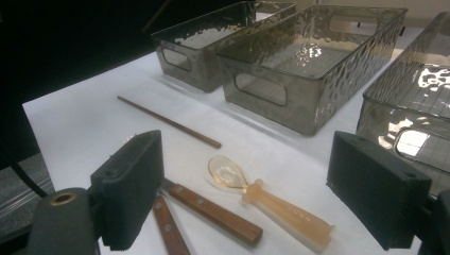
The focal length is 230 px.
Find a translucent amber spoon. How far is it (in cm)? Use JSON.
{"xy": [304, 225], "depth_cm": 18.1}
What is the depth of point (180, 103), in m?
0.374
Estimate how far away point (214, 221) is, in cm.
19.9
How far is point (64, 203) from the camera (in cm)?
6.1
